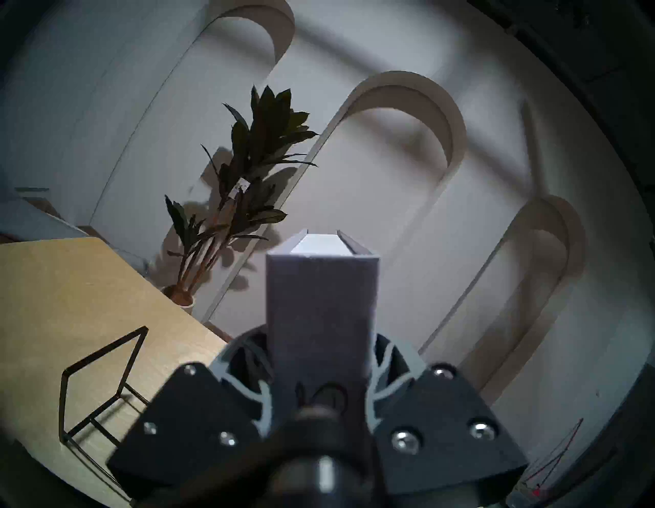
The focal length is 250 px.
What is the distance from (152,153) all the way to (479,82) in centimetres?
228.2

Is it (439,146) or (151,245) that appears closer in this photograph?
(439,146)

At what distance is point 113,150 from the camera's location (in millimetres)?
1559

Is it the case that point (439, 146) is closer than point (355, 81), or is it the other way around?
point (355, 81)

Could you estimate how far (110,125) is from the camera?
144.6cm

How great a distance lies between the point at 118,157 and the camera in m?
1.648

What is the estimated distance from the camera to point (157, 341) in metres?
0.428

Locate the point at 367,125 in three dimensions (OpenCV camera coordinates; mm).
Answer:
(297, -851, 1606)

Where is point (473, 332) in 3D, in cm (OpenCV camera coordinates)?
(111.0, 58.9, 172.7)

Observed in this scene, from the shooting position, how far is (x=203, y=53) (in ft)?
5.105

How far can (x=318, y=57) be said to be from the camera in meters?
1.382

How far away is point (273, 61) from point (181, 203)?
1.180m

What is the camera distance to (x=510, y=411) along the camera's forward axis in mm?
1578

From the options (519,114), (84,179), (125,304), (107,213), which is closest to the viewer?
(125,304)

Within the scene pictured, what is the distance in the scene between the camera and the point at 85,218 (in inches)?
65.31

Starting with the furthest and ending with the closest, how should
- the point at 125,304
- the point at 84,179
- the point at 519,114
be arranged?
the point at 84,179
the point at 519,114
the point at 125,304

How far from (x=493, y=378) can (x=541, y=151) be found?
168.8 cm

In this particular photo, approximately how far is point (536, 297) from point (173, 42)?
323.1 cm

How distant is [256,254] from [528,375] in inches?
85.63

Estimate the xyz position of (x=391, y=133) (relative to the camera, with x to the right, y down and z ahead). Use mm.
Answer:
(454, -794, 1606)

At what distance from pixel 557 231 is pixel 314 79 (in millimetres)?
2058

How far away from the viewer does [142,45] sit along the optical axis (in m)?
1.357

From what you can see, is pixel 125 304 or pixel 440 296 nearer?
pixel 125 304
